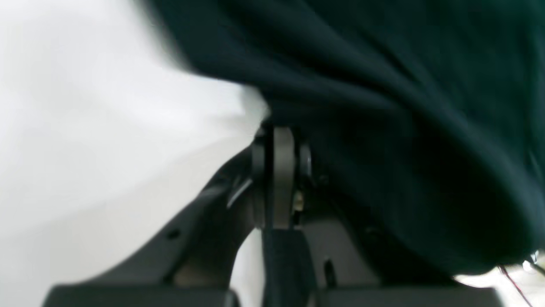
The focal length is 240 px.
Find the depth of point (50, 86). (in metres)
0.102 m
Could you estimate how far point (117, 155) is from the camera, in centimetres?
11.4 cm
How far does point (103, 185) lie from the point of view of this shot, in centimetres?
11.7 cm
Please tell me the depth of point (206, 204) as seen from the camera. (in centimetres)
7.2 cm
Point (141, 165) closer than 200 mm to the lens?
yes
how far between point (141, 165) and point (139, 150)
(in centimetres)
0.8 cm
